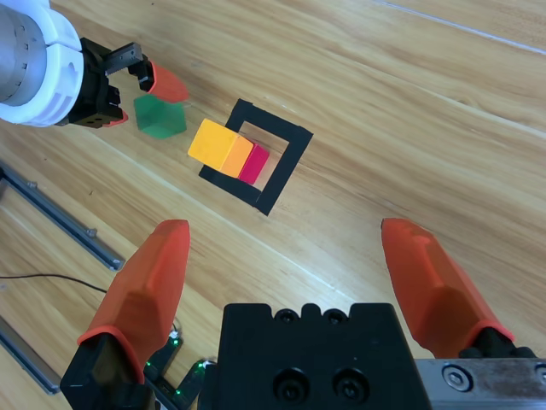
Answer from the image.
Roughly how far is the spot at x=491, y=104 from the spot at x=251, y=336 in the actual scene (millimeters)?
339 mm
How far away from the viewer does the spot at x=451, y=367 sit (millimeters)?
74 mm
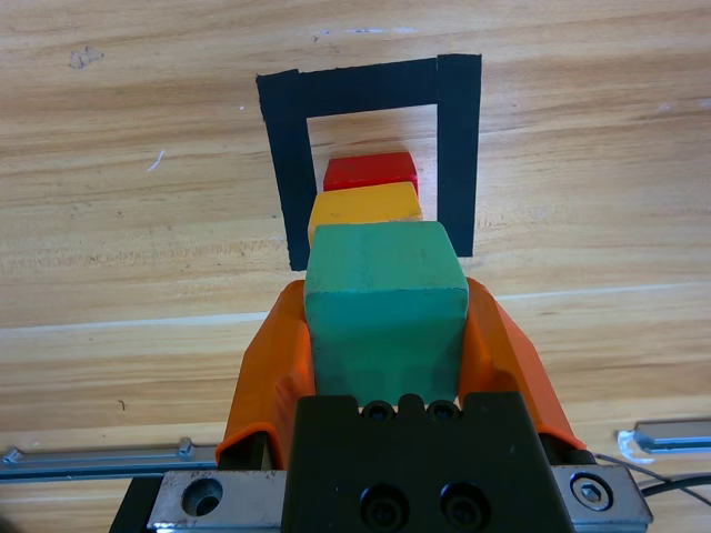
Roughly how far is the spot at x=240, y=53 from the spot at x=496, y=212 in the actual scene (millimeters)?
147 mm
How far away from the viewer does the spot at x=681, y=86 sit (millimeters)?
198 mm
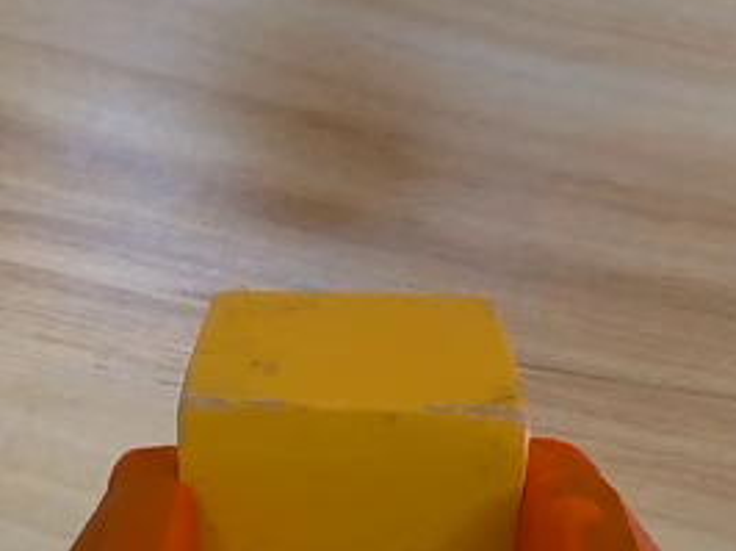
Roughly how far is the spot at x=612, y=78 from the spot at x=723, y=272 in the actual scene (millimeters)?
50 mm
How far away from the viewer does the spot at x=612, y=78 sit (millimeters)?
226 mm
